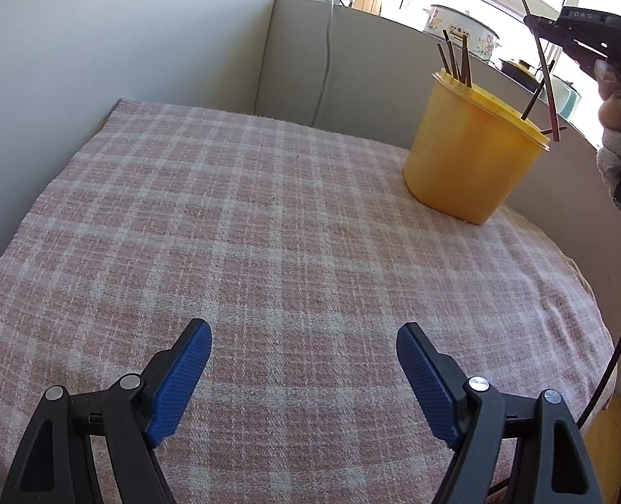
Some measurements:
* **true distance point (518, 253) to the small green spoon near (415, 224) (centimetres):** Can't see any small green spoon.
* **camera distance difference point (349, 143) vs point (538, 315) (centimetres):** 12.2
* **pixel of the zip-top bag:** No zip-top bag visible.
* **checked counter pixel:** (253, 258)
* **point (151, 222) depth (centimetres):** 19.3
